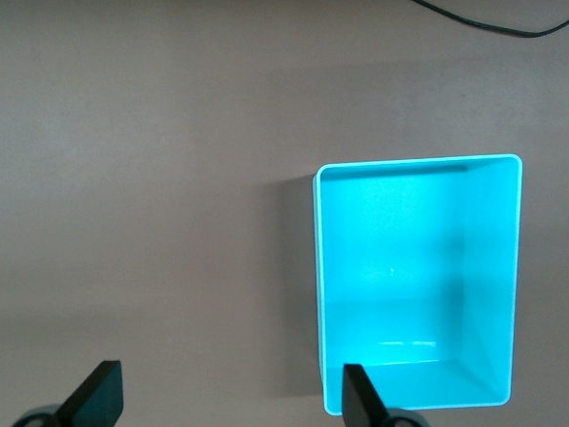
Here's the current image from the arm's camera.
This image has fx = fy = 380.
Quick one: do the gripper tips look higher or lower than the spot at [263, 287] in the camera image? lower
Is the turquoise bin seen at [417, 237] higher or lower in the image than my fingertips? higher
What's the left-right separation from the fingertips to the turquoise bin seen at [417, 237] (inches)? 9.3 inches right
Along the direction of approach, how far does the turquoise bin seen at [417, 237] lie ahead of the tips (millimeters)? 372 millimeters
